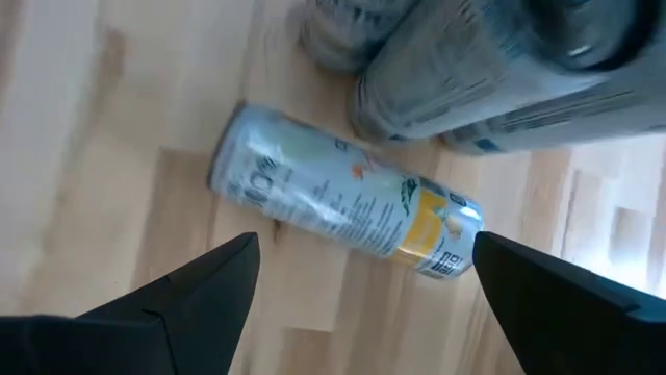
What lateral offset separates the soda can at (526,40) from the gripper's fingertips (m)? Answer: Right by 0.041 m.
